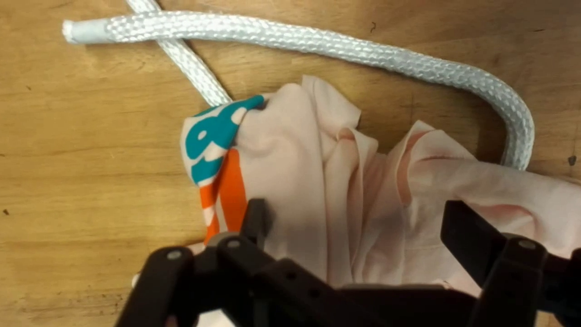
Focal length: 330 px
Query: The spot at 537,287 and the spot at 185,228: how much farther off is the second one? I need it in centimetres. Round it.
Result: around 15 centimetres
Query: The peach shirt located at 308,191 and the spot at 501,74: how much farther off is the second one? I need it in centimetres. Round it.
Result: around 3 centimetres
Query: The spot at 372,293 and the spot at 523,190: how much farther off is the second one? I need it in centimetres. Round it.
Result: around 9 centimetres
